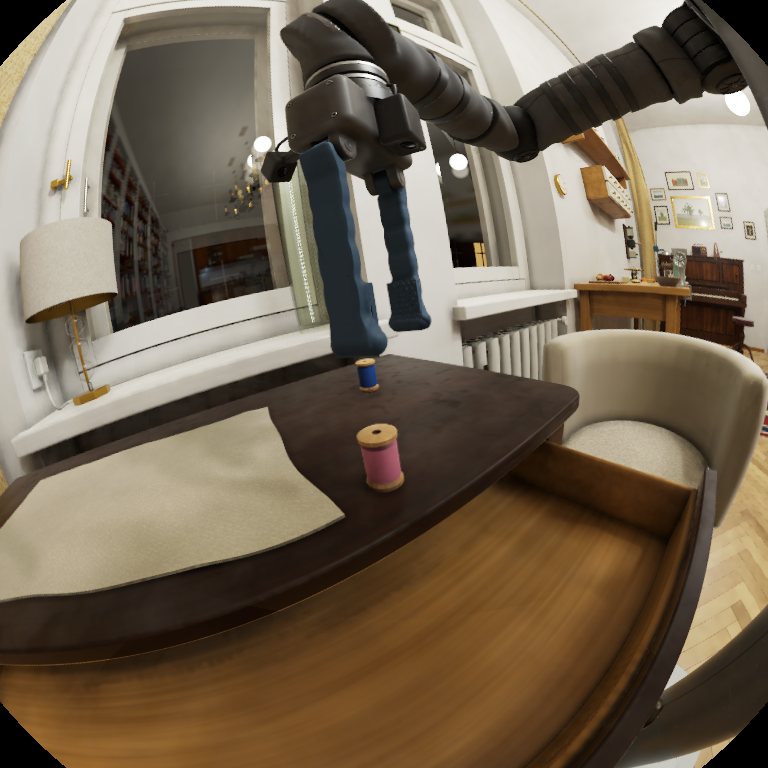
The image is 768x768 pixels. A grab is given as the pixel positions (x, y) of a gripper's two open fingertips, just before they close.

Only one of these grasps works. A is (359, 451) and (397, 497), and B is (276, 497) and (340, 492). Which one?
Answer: A

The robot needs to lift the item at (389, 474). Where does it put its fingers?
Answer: [[349, 474], [416, 463]]

